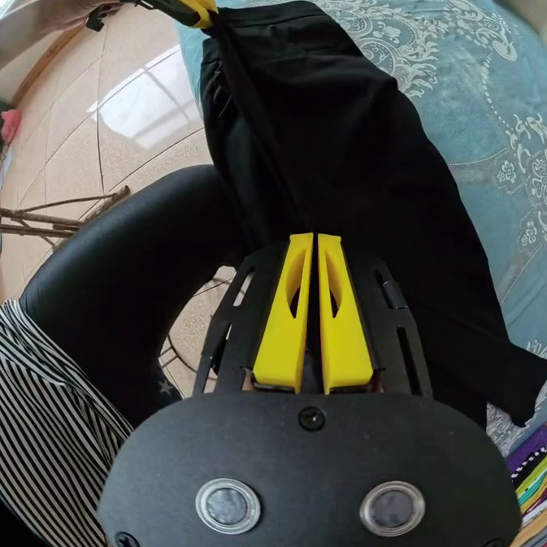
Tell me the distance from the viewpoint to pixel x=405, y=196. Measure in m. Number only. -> 0.261
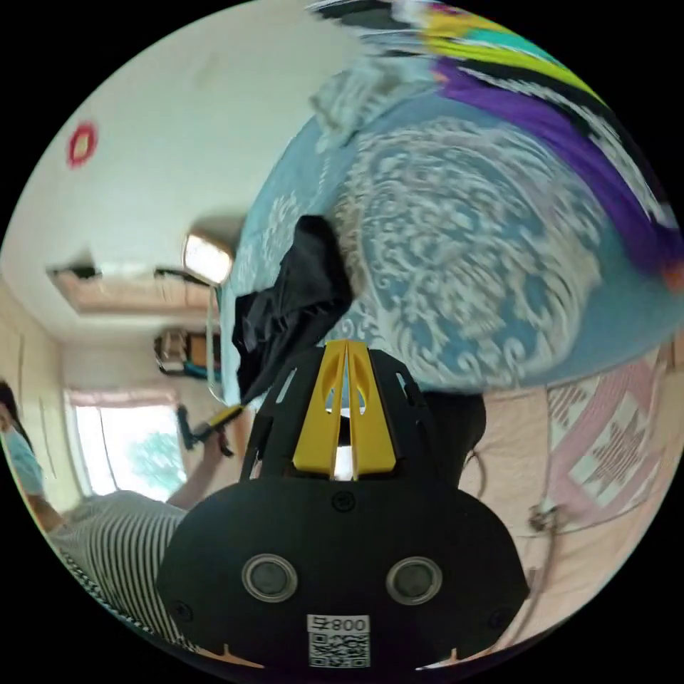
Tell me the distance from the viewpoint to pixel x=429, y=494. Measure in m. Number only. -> 0.045
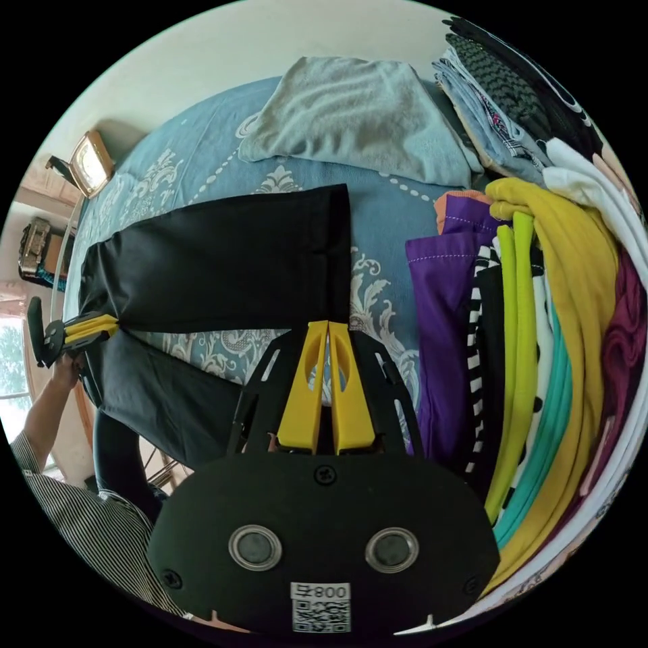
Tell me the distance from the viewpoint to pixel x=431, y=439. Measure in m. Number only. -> 0.154
